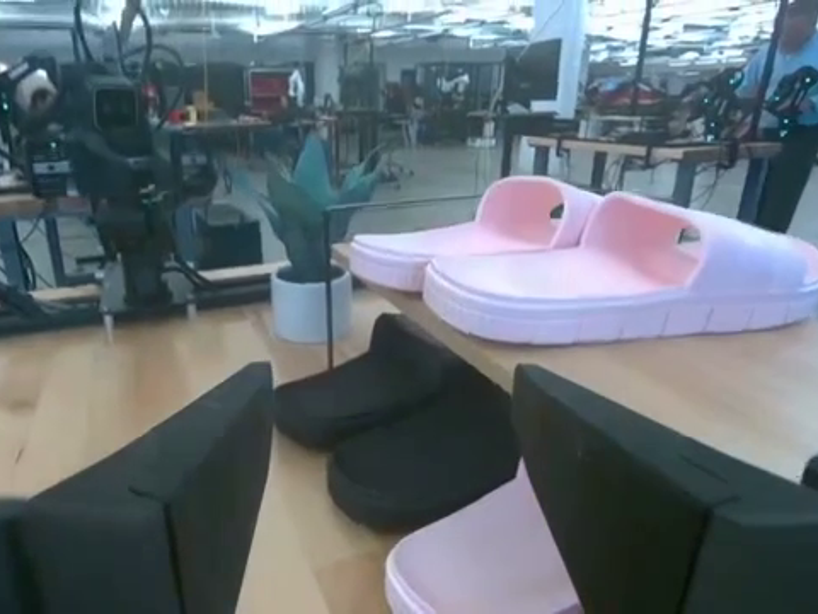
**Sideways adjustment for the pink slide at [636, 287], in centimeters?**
right: 15.1 cm

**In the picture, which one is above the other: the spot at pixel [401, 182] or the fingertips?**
the spot at pixel [401, 182]

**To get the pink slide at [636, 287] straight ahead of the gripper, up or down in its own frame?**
down

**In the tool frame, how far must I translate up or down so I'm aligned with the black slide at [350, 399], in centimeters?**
down: 19.0 cm

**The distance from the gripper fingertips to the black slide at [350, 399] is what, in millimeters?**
372 mm

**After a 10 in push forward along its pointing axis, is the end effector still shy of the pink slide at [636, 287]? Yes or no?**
no

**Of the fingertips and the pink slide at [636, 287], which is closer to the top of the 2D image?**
the pink slide at [636, 287]

